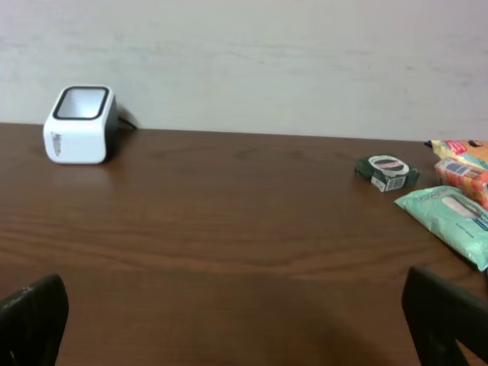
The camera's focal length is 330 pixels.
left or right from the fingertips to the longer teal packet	Right.
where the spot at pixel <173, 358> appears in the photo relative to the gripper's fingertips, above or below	Below.
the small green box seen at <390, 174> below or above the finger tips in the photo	Above.
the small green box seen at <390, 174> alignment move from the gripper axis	22.1 cm to the right, then 10.8 cm down.
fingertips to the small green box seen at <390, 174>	42.6 cm.
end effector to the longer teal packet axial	24.3 cm.
